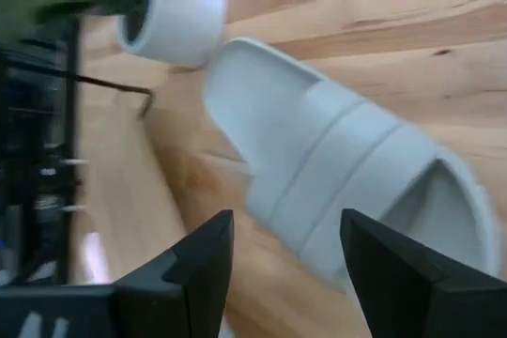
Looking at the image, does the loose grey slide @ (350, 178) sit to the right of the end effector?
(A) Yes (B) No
(A)
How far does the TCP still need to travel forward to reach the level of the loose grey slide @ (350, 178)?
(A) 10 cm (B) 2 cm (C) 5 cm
(C)
